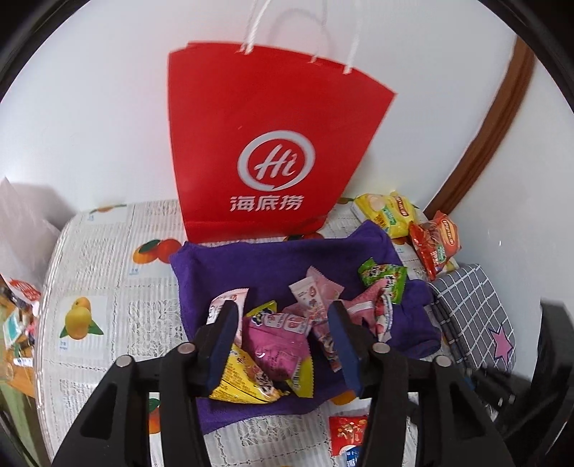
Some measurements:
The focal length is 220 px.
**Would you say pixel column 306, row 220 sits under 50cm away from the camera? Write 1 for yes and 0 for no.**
1

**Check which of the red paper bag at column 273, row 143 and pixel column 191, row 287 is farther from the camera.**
Pixel column 191, row 287 is the more distant one.

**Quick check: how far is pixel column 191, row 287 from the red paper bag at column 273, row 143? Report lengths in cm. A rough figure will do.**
About 19cm apart.

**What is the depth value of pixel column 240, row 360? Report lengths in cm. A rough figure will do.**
Roughly 18cm.

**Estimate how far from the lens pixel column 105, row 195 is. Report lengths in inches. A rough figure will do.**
Pixel column 105, row 195 sits about 12in away.

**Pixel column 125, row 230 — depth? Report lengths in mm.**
It's 305mm away.

